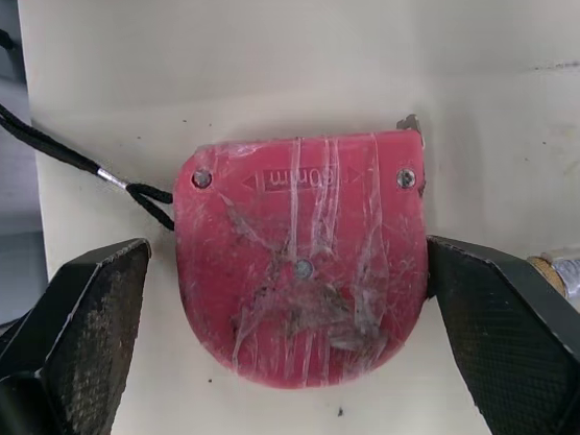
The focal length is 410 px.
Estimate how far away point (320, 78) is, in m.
0.104
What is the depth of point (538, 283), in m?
0.068
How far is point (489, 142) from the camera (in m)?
0.106
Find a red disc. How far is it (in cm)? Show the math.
Location: (300, 232)
Opposite edges: (179, 271), (425, 253)
Size in pixels = sqrt((425 - 179)^2 + (271 - 253)^2) = 247 px
Physical size ≈ 5.4 cm
Distance = focal length * physical size / size in pixels = 410 * 5.4 / 247 = 9.0 cm
